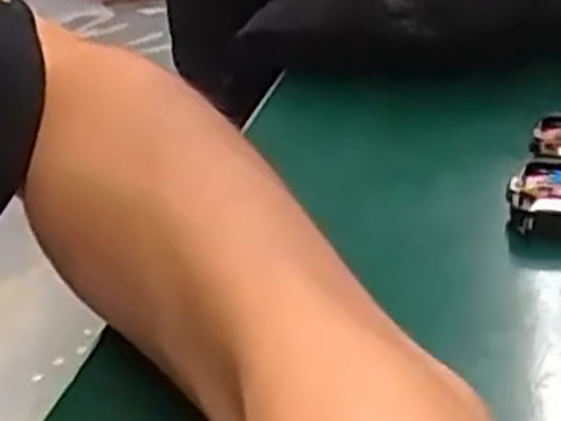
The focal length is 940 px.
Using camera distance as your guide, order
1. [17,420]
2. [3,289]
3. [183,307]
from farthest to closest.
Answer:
1. [3,289]
2. [17,420]
3. [183,307]

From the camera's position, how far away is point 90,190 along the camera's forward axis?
0.280 m

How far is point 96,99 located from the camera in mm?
317

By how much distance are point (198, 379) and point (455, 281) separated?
0.140 metres

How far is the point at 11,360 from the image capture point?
5.444 ft

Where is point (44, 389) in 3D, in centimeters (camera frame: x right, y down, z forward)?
(-38.9, 29.6, 160.2)

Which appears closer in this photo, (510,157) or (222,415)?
(222,415)

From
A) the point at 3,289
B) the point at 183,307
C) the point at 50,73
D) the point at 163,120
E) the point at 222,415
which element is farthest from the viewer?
the point at 3,289

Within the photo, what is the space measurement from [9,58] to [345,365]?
0.679ft

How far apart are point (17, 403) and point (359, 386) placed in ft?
4.912

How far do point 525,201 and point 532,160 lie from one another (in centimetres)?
3.9

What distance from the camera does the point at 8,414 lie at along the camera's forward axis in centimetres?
156.0

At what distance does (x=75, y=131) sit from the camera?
30.8 centimetres

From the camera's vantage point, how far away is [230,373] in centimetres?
19.8

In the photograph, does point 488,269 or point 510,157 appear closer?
point 488,269

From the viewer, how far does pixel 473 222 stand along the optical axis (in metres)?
0.345

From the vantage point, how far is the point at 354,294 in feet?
0.718

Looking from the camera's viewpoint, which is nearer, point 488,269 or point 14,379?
point 488,269

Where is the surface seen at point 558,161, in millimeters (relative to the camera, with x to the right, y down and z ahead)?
(106, -18, 352)

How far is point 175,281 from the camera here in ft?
0.758

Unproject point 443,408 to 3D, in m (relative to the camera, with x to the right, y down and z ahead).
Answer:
(0.031, 0.037, 0.179)

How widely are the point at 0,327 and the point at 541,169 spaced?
153.3cm

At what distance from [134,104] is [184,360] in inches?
4.49
